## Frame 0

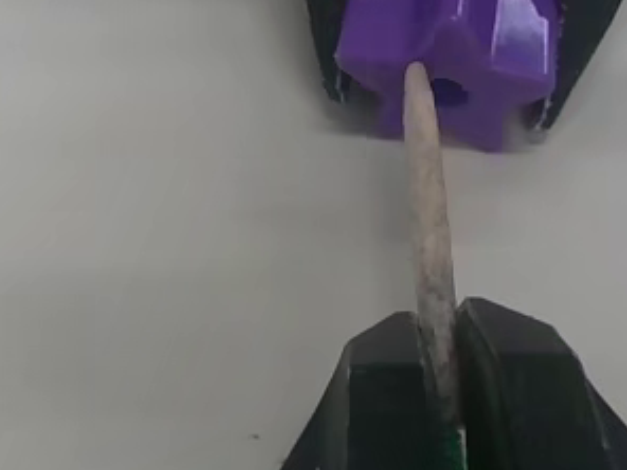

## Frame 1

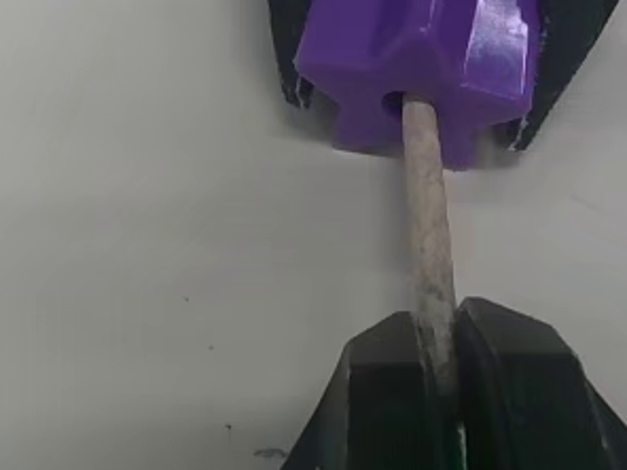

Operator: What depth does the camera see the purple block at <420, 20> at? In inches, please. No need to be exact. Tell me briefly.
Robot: The depth of the purple block at <420, 20> is 4 in.
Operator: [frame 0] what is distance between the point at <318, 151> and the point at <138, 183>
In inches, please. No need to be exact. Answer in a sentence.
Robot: In the real scene, the point at <318, 151> and the point at <138, 183> are separated by 1 in, point to point.
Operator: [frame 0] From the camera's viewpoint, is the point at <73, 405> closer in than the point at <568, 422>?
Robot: no
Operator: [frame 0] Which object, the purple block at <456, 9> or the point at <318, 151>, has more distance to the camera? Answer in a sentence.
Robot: Of the purple block at <456, 9> and the point at <318, 151>, the one farther from the camera is the point at <318, 151>.
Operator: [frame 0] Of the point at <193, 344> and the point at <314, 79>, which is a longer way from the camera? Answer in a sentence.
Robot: Of the point at <193, 344> and the point at <314, 79>, the one farther from the camera is the point at <314, 79>.
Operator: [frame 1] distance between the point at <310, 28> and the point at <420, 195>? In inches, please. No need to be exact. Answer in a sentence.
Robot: The point at <310, 28> and the point at <420, 195> sit about 1 in from each other.
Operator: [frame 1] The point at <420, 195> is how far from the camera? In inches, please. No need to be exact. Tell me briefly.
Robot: The point at <420, 195> is at a depth of 4 in.
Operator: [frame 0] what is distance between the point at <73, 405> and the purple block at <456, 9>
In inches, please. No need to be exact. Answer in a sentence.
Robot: The distance from the point at <73, 405> to the purple block at <456, 9> is 3 in.
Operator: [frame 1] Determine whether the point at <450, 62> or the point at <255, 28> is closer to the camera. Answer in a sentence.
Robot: Between the point at <450, 62> and the point at <255, 28>, the one that comes first in depth is the point at <450, 62>.
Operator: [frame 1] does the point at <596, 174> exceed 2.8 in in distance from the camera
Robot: yes
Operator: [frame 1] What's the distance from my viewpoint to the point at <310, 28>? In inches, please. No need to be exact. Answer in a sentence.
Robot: Measured from the camera, the point at <310, 28> is 5 in away.
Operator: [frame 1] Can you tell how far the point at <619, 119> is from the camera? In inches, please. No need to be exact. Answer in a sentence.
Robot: The z-distance from the camera to the point at <619, 119> is 5 in.
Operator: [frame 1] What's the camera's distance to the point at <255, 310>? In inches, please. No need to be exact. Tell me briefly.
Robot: The point at <255, 310> sits 5 in from the camera.
